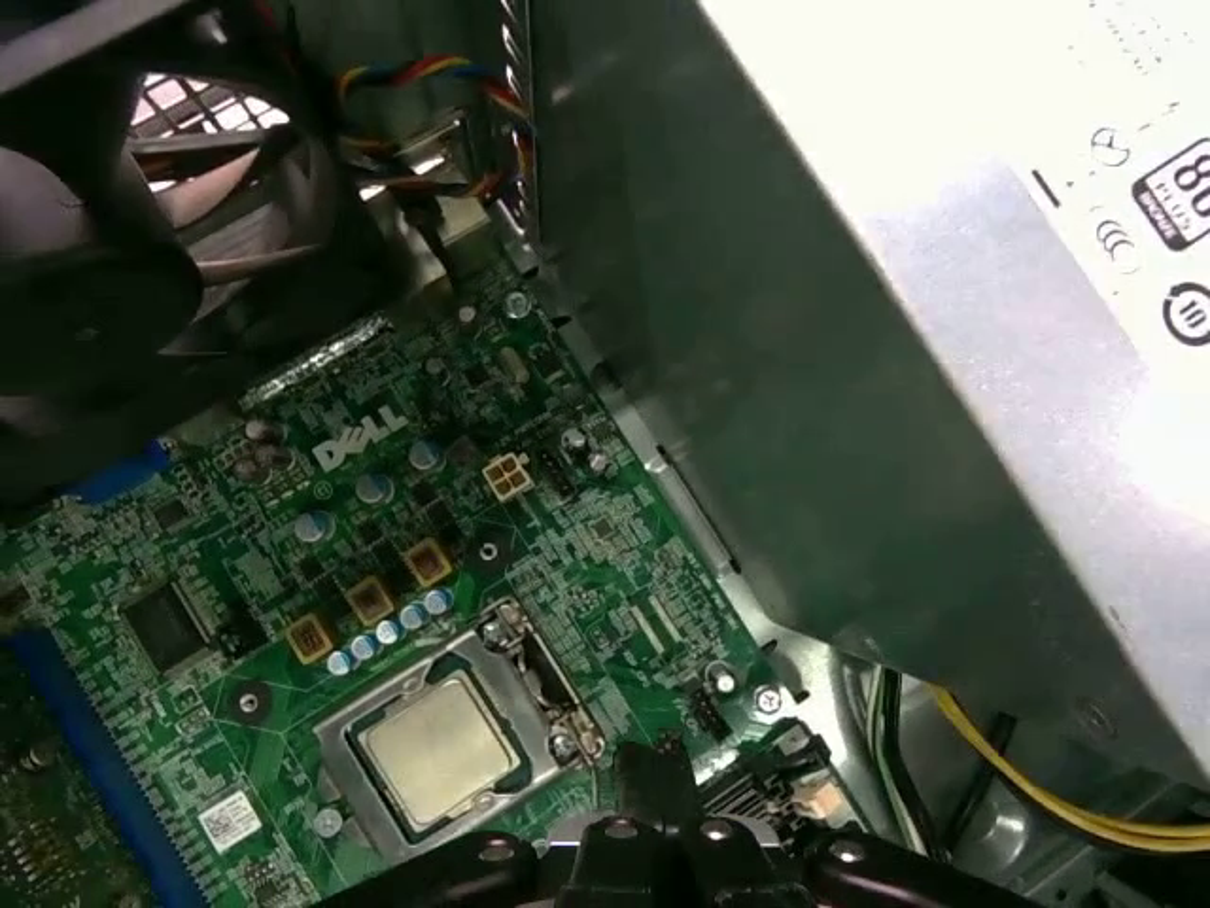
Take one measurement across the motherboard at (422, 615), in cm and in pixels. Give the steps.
Real span ~ 16.5 cm
Endpoints: (72, 821), (653, 480)
Apparent span = sqrt((653 - 72)**2 + (821 - 480)**2) = 674 px
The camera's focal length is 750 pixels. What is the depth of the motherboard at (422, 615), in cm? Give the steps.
Distance from the camera = focal length * real span / apparent span = 750 * 16.5 / 674 = 18.4 cm
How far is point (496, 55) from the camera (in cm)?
14.3
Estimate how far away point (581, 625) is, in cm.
20.9
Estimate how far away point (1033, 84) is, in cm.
7.8
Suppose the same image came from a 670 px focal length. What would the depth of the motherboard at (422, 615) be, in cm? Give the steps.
Distance from the camera = focal length * real span / apparent span = 670 * 16.5 / 674 = 16.4 cm
